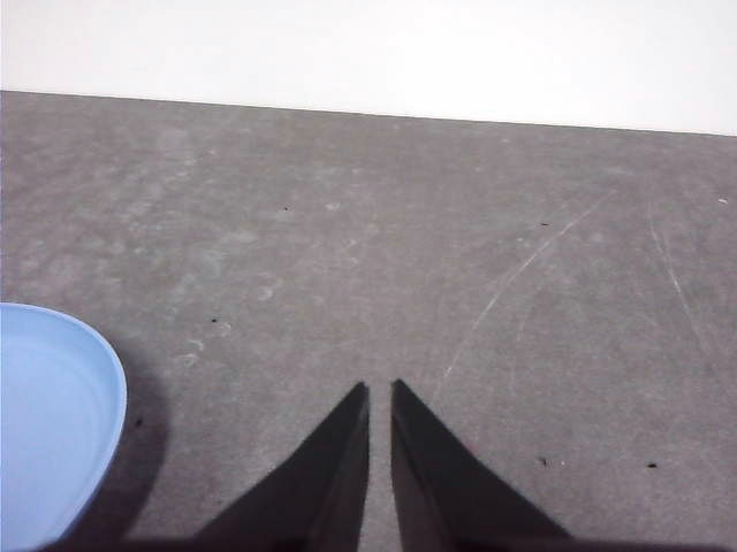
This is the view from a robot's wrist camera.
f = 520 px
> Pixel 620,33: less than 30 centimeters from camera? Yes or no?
No
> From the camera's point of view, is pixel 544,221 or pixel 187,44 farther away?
Pixel 187,44
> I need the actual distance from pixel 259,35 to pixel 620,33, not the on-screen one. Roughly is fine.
43 centimeters
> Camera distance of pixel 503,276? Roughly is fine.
38 centimeters
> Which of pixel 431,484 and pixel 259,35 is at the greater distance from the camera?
Pixel 259,35
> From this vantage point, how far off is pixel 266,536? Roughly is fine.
7 centimeters
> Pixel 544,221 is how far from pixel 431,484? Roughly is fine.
41 centimeters
